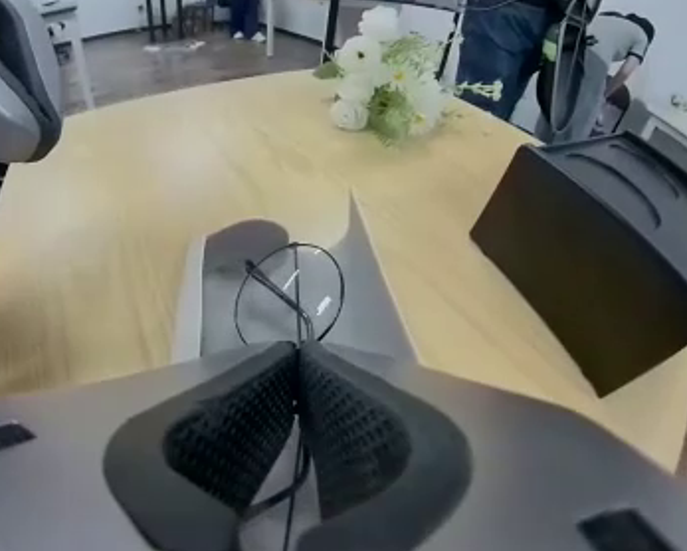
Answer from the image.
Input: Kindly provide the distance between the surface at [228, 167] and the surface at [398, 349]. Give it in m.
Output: 0.205m.
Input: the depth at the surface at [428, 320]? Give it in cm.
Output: 18.8cm.
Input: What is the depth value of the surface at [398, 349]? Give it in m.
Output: 0.174m.
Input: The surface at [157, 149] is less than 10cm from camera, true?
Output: No.
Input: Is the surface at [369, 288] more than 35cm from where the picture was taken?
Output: No.
